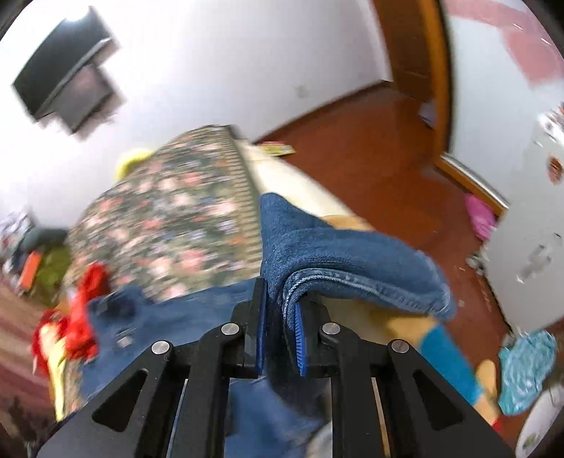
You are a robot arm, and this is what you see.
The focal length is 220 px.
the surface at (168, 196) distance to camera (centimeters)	55
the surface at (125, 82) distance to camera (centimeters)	87
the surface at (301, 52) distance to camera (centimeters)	120
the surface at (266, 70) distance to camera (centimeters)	122
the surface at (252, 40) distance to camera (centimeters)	104
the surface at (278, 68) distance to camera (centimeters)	124
